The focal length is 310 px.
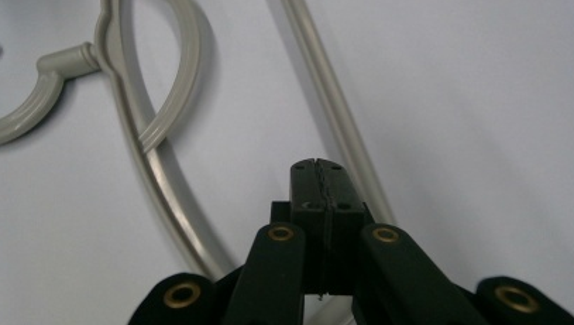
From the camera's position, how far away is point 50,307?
0.13 metres

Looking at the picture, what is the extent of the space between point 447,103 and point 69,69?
0.21 m

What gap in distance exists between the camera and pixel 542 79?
16.7 cm

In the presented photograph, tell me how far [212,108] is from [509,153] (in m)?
0.15

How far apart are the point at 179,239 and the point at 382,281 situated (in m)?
0.09

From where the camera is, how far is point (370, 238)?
0.07 m

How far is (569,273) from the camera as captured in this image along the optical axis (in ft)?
0.44

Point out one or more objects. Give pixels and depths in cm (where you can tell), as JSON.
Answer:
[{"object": "white table", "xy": [480, 98], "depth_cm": 16.3}, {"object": "hook", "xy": [28, 112], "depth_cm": 15.7}, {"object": "grey plastic hanger", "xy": [158, 125]}]

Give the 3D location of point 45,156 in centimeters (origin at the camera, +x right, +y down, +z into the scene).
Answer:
(-12.4, -0.3, 15.6)

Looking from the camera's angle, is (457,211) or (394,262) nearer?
(394,262)

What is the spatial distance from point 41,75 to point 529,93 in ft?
0.87

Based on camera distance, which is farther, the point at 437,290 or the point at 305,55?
the point at 305,55

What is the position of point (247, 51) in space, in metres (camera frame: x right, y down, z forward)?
(-0.022, -0.063, 0.174)

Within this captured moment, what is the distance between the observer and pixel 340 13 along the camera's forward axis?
0.594 ft

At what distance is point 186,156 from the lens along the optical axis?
15.6cm

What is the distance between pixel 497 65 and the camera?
170 millimetres

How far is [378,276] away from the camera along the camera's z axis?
0.201 feet

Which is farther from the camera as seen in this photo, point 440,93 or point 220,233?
point 440,93
